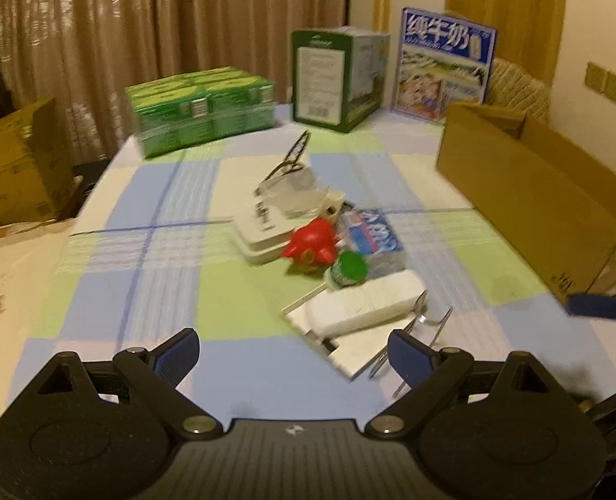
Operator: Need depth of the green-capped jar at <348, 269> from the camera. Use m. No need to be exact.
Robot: 0.28
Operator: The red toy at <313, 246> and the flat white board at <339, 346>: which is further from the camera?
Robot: red toy
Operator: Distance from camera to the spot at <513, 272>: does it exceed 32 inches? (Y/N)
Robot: N.
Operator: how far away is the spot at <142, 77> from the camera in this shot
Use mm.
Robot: 1243
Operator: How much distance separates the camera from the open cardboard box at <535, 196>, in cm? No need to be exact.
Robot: 32
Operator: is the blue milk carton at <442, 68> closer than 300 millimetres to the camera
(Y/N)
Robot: N.
